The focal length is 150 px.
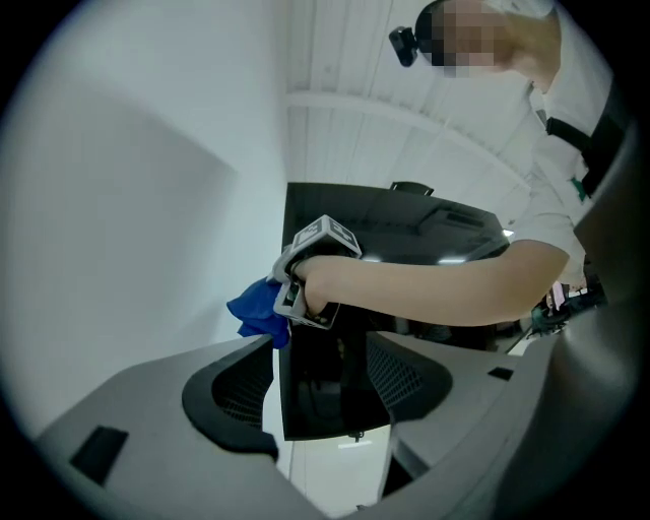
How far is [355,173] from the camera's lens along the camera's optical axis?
173.9cm

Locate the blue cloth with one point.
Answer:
(259,314)

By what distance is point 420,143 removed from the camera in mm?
1297

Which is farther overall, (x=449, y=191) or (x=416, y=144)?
(x=449, y=191)

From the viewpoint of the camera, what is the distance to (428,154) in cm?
141.0

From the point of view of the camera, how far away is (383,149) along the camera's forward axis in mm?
1427

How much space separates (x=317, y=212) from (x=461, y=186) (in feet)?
8.786

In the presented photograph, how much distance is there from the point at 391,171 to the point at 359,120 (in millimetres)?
775

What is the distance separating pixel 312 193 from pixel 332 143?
1.311 m

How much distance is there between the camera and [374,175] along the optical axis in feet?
5.766

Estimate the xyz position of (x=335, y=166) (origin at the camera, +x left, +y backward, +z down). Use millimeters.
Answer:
(-122, -1637, -1082)

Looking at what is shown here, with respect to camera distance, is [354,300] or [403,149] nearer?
[354,300]

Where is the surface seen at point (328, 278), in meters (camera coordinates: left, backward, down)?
(-0.004, -0.175, 0.023)

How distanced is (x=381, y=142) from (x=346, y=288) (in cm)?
182.6

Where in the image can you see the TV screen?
[335,386]

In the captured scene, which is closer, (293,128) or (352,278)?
(352,278)

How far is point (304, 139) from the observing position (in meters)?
1.314

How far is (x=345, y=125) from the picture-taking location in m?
1.199

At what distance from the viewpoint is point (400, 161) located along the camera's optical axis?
5.099 ft
